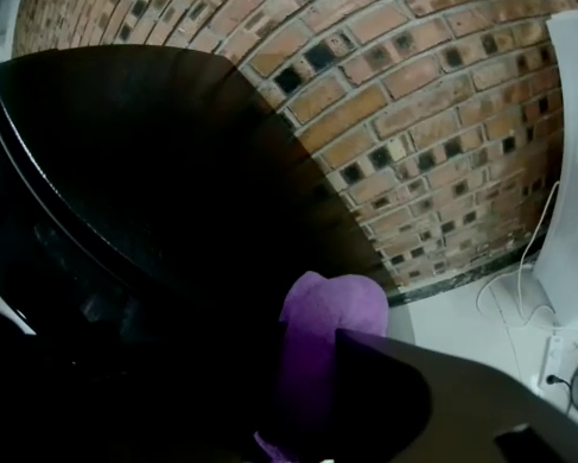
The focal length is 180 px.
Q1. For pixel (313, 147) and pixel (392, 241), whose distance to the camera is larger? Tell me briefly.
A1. Pixel (392, 241) is farther.

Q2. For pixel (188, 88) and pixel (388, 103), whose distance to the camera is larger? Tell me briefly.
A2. Pixel (388, 103) is farther.

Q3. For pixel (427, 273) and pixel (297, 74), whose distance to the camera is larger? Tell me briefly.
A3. Pixel (427, 273) is farther.

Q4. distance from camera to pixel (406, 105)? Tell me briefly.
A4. Around 26.7 centimeters.

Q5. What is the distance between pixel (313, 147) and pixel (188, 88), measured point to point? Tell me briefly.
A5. About 26.3 centimeters, straight-line.

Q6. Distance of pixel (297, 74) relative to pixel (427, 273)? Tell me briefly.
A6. roughly 74.9 centimeters

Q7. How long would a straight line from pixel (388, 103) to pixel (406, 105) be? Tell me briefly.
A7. I get 3.7 centimeters.

